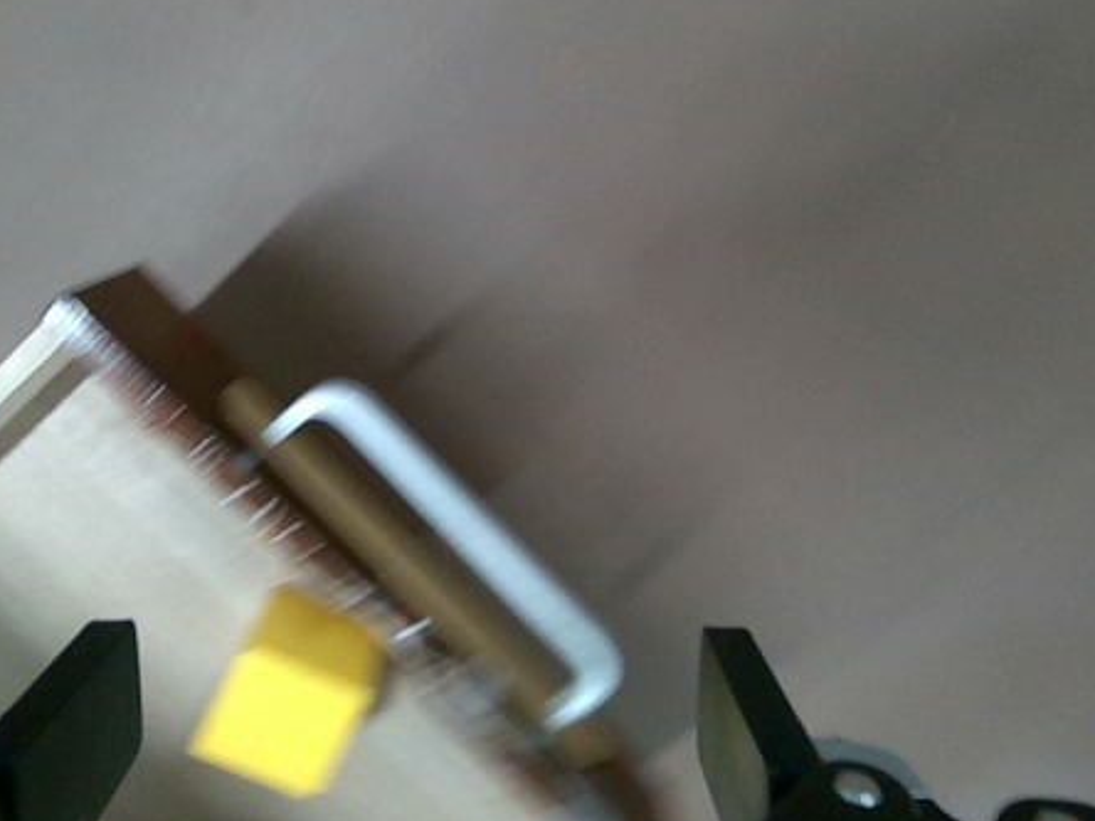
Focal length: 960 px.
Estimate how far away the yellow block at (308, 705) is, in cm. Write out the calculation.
Actual size ≈ 5.3 cm
Edge pixels: (232, 666), (357, 731)
Apparent size = √((357 − 232)² + (731 − 666)²) = 141 px
Distance from the camera = focal length × actual size ÷ apparent size = 960 × 5.3 ÷ 141 = 36.1 cm
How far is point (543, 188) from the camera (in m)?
0.471
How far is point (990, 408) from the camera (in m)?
0.488
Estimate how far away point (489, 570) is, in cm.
36.3
